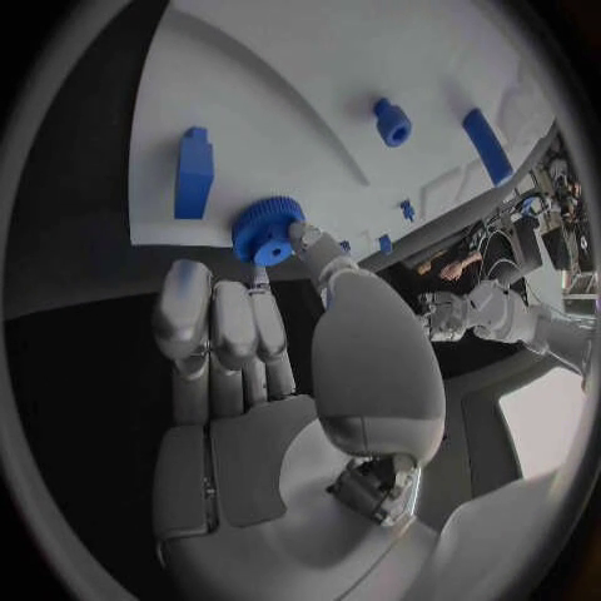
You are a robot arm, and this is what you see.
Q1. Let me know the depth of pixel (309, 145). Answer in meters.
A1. About 0.079 m

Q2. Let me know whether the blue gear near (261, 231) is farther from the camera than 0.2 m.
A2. No

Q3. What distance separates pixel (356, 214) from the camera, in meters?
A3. About 0.166 m

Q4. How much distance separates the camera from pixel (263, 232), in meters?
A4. About 0.123 m

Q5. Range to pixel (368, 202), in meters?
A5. About 0.150 m

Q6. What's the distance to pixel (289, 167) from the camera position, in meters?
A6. About 0.089 m

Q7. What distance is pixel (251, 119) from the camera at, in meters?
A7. About 0.057 m

